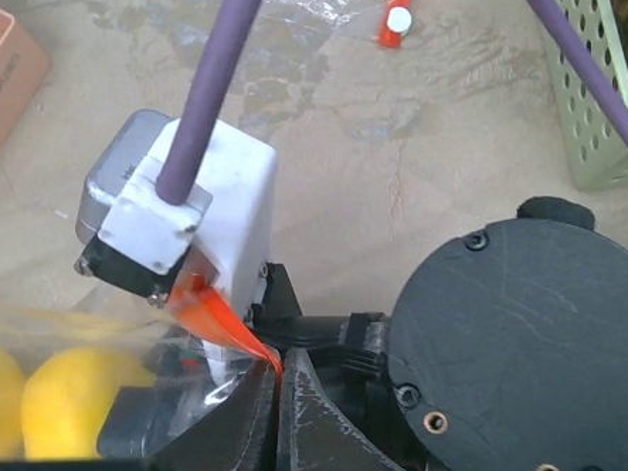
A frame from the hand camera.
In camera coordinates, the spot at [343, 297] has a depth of thirty-one centimetres.
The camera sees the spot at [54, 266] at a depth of thirty-two centimetres.
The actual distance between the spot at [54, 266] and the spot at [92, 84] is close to twelve centimetres.
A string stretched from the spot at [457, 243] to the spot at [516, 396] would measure three centimetres.
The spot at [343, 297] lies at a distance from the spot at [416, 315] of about twenty centimetres.
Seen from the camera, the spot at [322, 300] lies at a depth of thirty-one centimetres.
